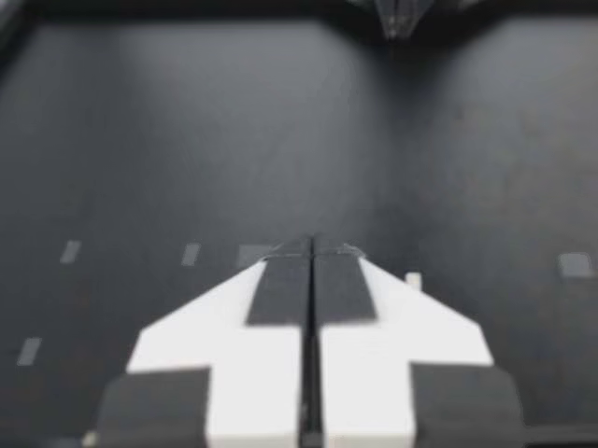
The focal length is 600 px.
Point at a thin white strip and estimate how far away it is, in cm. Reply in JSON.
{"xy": [32, 344], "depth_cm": 38.2}
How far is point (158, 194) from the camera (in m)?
0.456
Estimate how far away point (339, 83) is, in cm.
52.3
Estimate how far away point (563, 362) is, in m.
0.342
